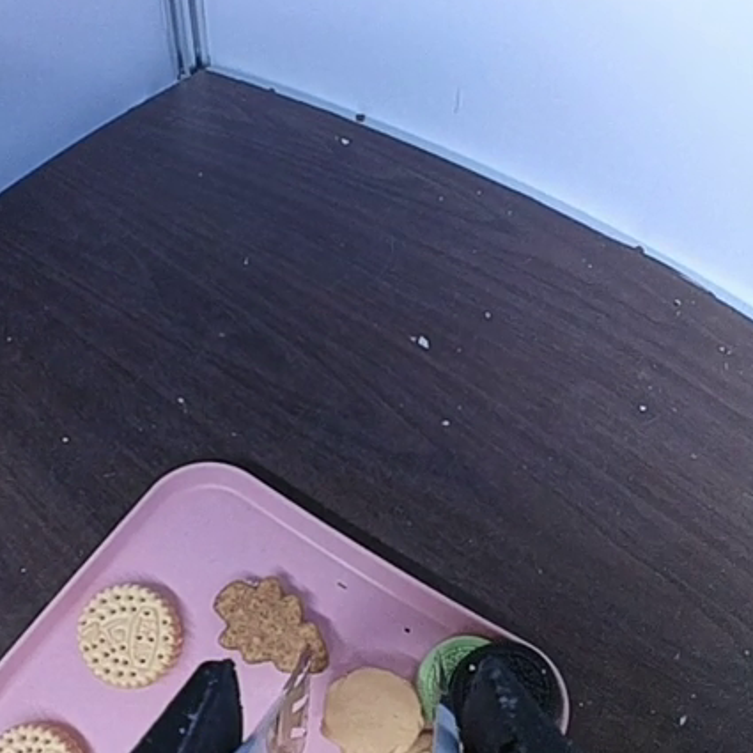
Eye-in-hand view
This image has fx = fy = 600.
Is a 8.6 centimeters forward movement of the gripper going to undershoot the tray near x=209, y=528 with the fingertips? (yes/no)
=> Yes.
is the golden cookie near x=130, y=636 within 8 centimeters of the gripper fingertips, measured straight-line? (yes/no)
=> No.
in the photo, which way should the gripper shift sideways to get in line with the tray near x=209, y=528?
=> left
